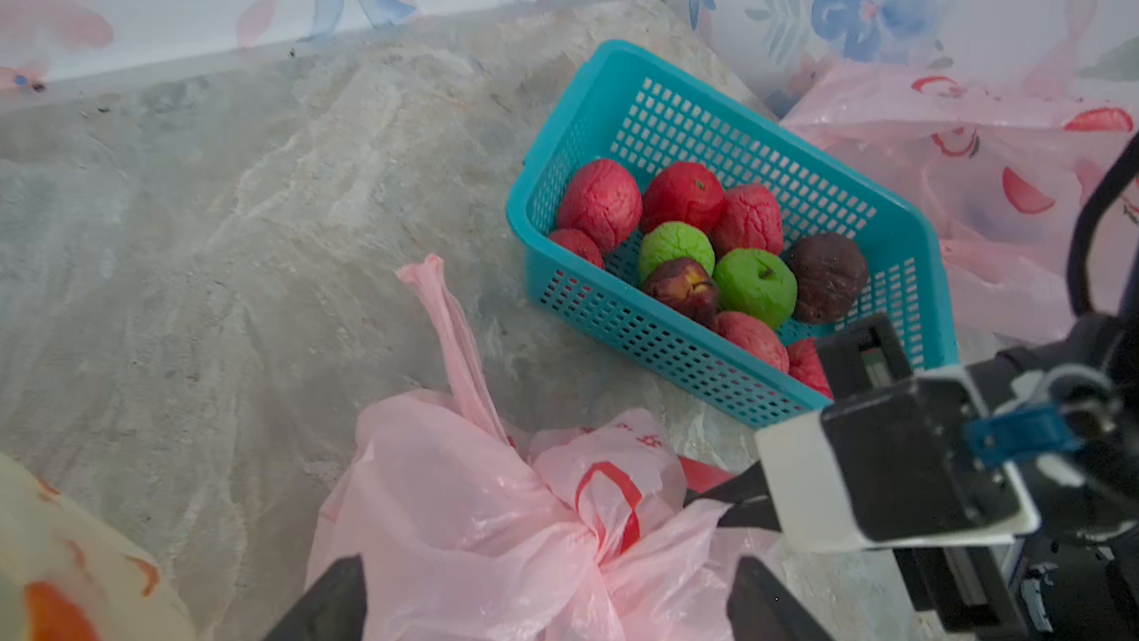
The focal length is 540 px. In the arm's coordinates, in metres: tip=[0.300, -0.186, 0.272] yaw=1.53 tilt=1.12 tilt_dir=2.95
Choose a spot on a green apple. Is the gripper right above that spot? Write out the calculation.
Green apple: at (755, 278)
Going straight down, the gripper lands at: (441, 637)
Offset right in the image ≈ 0.233 m
Offset up in the image ≈ 0.239 m
Image right, in the arm's axes = (cos(yaw), sin(yaw)) = (cos(1.53), sin(1.53)) = (0.041, 0.999)
Image up, in the arm's axes = (-sin(yaw), cos(yaw)) = (-0.999, 0.041)
Move = offset right × image right + offset up × image up = 0.233 × (0.041, 0.999) + 0.239 × (-0.999, 0.041) = (-0.229, 0.243) m
Goal = tip + move = (0.300, -0.186) + (-0.229, 0.243) = (0.071, 0.057) m
Length of the move = √((-0.229)² + 0.243²) = 0.334 m
Lined up (within 0.02 m)? 0.334 ≥ 0.02, so no
